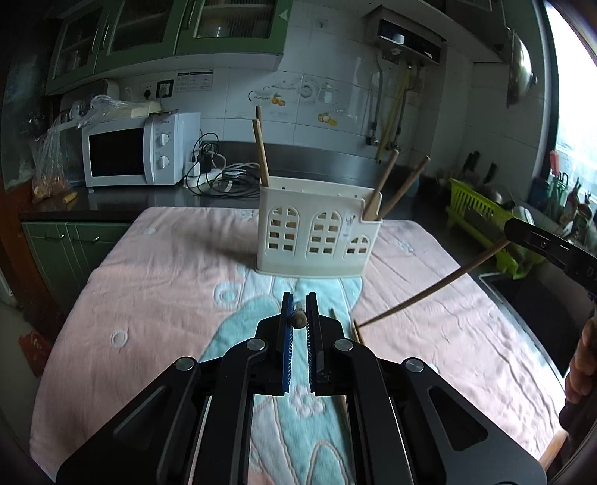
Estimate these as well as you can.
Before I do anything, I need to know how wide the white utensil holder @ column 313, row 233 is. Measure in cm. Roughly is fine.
~19 cm.
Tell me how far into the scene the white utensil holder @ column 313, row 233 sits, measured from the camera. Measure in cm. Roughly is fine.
~34 cm.
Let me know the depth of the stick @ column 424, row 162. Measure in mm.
~255 mm.
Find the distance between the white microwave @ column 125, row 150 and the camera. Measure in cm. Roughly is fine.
~57 cm.
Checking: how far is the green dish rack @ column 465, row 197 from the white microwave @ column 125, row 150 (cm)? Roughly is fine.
~123 cm.
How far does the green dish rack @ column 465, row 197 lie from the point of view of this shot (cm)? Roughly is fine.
~69 cm.
